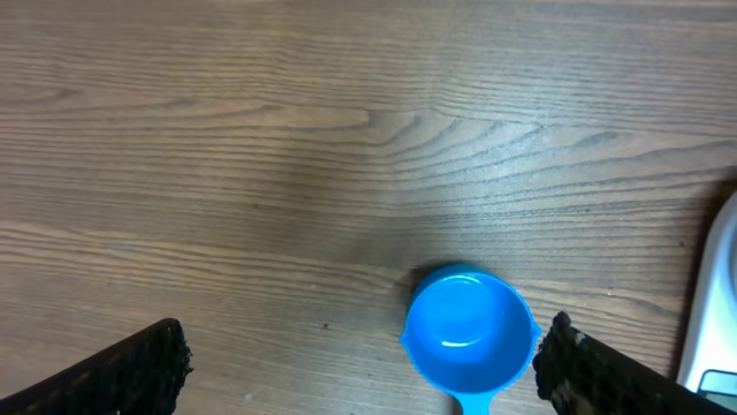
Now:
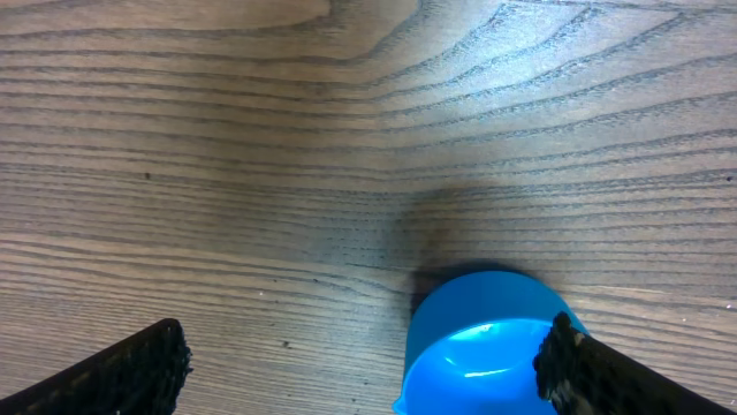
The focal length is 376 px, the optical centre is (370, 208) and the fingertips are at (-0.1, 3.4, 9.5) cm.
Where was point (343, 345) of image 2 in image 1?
[365, 326]
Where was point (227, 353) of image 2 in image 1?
[283, 334]
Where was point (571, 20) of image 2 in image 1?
[489, 127]
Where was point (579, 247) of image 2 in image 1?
[512, 252]
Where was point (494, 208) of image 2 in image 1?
[459, 227]
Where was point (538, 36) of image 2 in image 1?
[474, 134]
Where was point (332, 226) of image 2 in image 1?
[362, 238]
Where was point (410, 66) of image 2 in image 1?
[410, 147]
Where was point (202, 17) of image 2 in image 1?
[303, 121]
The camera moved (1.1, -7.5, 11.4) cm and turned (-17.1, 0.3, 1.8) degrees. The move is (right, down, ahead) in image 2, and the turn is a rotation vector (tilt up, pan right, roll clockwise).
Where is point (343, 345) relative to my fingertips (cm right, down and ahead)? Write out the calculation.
Same point in image 1: (365, 326)
Lens distortion: small
With the camera's turn undone = (365, 326) rotated by (17.1, -0.3, -1.8) degrees = (365, 210)
Shift in y = 210 - 345 = -135 px
Pixels from centre = 210 - 208 = 2 px
Depth = (focal length * move down - pixels from centre * move ahead) / shift = (376 * (-7.5) - 2 * 11.4) / (-135) = (-2820 - 22.8) / (-135) = -2842.8 / (-135) = 21.1 cm
Right of the camera = (x - centre x) * depth / focal length = (343 - 370) * 21.1 / 376 = -1.5 cm
Down from the camera = (y - centre y) * depth / focal length = (345 - 208) * 21.1 / 376 = 7.7 cm
Offset = (right, down, depth) - fingertips = (-1.5, 7.7, 21.1) - (-0.1, 3.4, 9.5) = (-1.4, 4.3, 11.6) cm
Between the fingers? no
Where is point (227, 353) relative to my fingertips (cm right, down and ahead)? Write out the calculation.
Same point in image 1: (283, 334)
Lens distortion: small
With the camera's turn undone = (283, 334) rotated by (17.1, -0.3, -1.8) degrees = (288, 220)
Shift in y = 220 - 353 = -133 px
Pixels from centre = 220 - 208 = 12 px
Depth = (focal length * move down - pixels from centre * move ahead) / shift = (376 * (-7.5) - 12 * 11.4) / (-133) = (-2820 - 136.8) / (-133) = -2956.8 / (-133) = 22.2 cm
Right of the camera = (x - centre x) * depth / focal length = (227 - 370) * 22.2 / 376 = -8.4 cm
Down from the camera = (y - centre y) * depth / focal length = (353 - 208) * 22.2 / 376 = 8.6 cm
Offset = (right, down, depth) - fingertips = (-8.4, 8.6, 22.2) - (-0.1, 3.4, 9.5) = (-8.3, 5.2, 12.7) cm
Between the fingers? no
